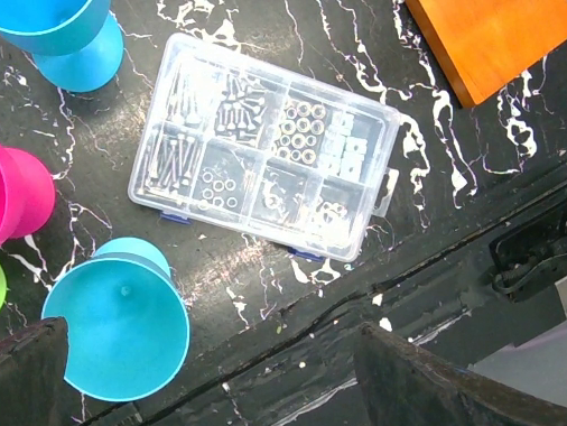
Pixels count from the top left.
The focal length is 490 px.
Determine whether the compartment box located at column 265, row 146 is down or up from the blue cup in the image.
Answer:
Up
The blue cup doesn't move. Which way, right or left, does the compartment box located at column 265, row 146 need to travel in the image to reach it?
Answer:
Left
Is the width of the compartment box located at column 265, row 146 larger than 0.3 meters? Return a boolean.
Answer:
False
